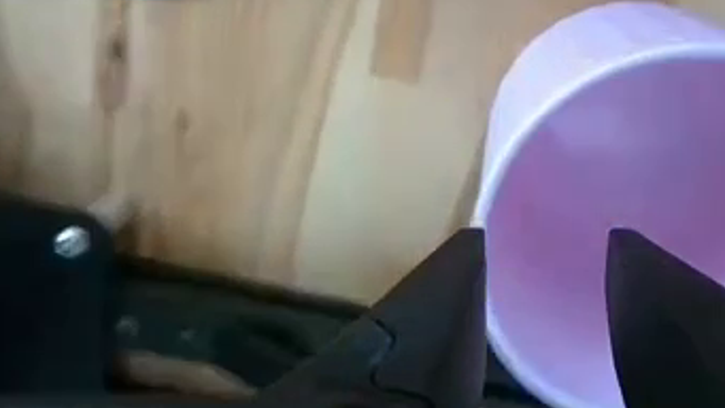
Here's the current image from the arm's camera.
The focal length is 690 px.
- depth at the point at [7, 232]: 0.239 meters
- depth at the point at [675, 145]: 0.197 meters
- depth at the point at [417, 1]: 0.207 meters
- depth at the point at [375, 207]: 0.238 meters
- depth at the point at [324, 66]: 0.221 meters
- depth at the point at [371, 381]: 0.064 meters
